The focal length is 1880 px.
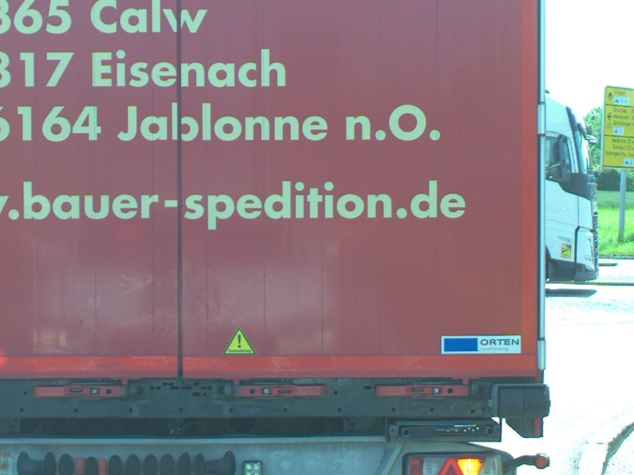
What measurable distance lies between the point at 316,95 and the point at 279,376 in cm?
98

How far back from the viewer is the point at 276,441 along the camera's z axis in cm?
868

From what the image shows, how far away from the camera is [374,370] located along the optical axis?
21.3ft

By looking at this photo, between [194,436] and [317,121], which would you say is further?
[194,436]

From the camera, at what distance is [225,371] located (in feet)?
21.1

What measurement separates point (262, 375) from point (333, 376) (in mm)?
244

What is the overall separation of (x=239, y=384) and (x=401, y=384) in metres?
0.56

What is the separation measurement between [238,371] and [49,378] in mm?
650

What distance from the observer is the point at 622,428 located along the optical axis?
1331 cm

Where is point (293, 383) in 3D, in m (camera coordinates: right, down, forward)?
(-0.08, 0.50, 6.45)

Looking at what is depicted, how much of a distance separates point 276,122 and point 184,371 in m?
0.93

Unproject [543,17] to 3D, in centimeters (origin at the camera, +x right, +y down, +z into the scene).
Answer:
(78, -75, 650)

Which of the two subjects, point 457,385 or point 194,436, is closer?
point 457,385

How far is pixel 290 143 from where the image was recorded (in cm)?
665

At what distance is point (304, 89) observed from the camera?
21.9 feet

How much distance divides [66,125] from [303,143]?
848mm

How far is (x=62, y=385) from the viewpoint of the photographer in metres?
6.52

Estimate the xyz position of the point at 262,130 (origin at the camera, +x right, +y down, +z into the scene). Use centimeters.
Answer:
(-19, -38, 663)

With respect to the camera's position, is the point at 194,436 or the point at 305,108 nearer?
the point at 305,108

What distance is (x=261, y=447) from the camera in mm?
8638

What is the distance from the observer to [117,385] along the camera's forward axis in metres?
6.52
